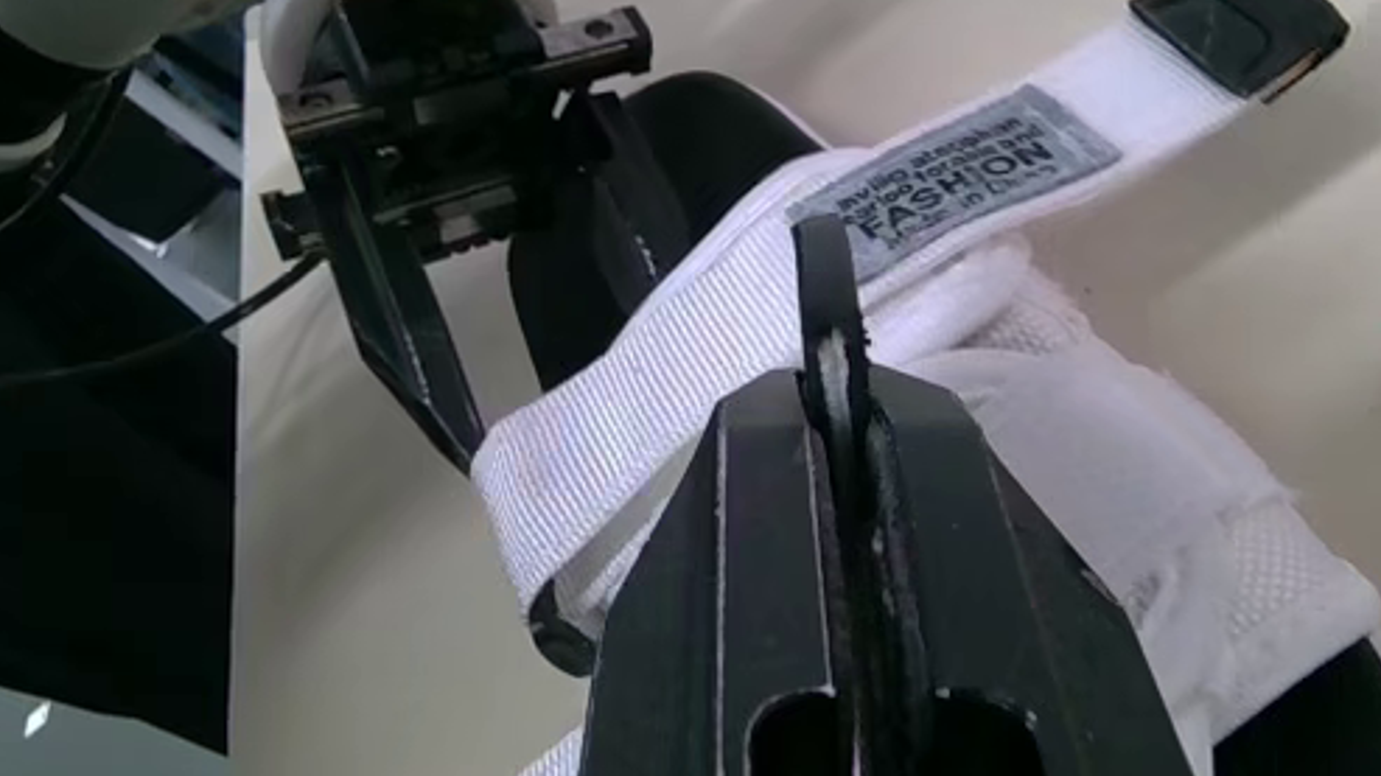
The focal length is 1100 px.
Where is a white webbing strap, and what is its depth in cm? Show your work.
Pixel: (928, 203)
Opposite edges: (494, 523), (1163, 46)
Apparent span = √((1163 − 494)² + (523 − 46)²) = 822 px
Physical span ≈ 11.4 cm
Depth = focal length × physical span / apparent span = 1100 × 11.4 / 822 = 15.3 cm
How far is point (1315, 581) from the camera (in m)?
0.120
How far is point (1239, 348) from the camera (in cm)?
17.6
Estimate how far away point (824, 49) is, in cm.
29.1
